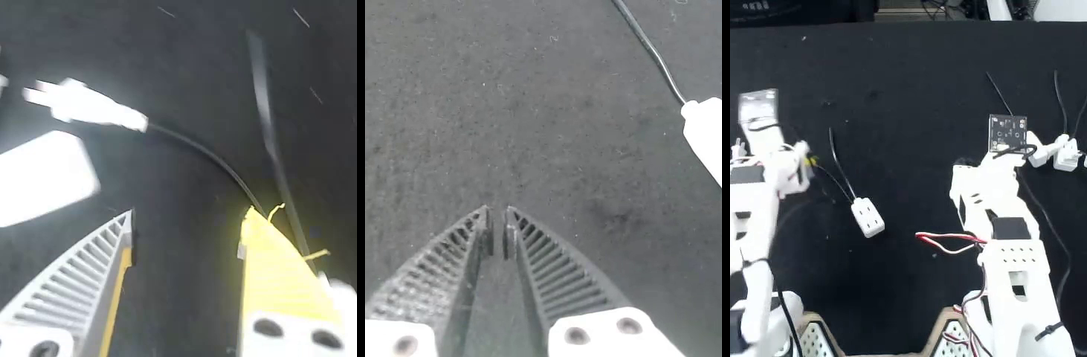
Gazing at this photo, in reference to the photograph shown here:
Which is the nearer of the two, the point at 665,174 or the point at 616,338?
the point at 616,338

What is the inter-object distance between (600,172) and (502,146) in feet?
0.212

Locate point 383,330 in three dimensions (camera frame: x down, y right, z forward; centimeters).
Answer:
(3.3, -3.5, 7.3)

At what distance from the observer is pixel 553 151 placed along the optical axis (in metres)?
0.214

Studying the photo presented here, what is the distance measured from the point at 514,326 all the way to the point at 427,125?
0.454ft

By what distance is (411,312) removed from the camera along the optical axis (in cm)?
8.1

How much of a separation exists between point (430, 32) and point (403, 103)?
63mm

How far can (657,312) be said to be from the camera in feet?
0.587

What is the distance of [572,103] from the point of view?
22.5 cm

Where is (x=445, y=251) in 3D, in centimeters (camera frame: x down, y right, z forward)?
(2.2, -3.0, 10.3)

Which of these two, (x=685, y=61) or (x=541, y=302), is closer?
(x=541, y=302)

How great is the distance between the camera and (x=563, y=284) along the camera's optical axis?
0.094m

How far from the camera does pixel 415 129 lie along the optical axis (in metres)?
0.224

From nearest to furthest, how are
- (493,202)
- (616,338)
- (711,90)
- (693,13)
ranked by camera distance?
(616,338) → (493,202) → (711,90) → (693,13)

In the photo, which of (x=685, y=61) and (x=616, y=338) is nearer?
(x=616, y=338)

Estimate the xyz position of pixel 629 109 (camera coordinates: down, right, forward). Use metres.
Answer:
(-0.045, 0.055, 0.222)

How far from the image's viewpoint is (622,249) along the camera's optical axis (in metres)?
0.191

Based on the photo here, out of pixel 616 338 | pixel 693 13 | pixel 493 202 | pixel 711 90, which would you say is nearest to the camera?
pixel 616 338

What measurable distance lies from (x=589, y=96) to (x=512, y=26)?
8.3cm

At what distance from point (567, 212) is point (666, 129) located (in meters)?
0.083

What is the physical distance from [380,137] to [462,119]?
2.24 inches

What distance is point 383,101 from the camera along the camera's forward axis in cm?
23.3

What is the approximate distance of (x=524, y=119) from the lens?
22.3cm
